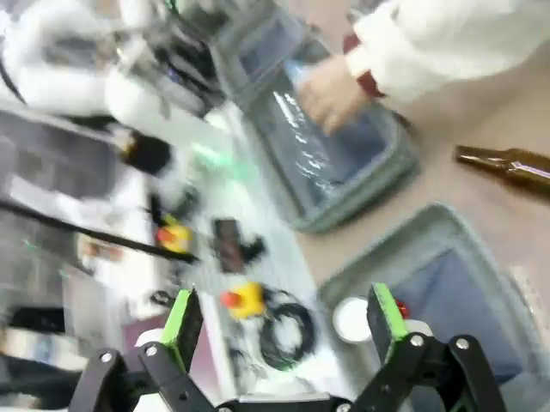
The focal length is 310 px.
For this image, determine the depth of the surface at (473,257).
~34.5 centimeters.
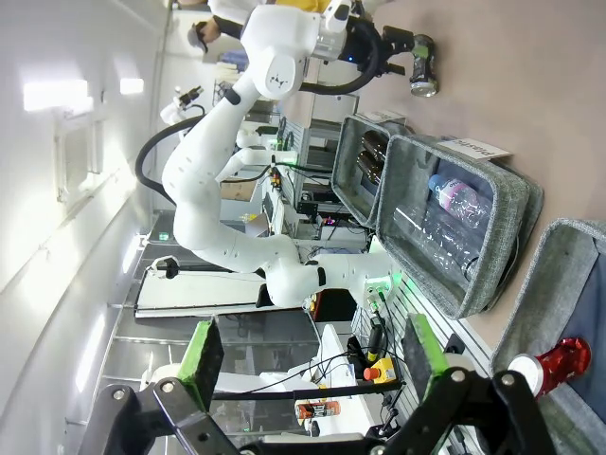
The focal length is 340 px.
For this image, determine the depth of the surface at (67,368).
~217.7 centimeters.
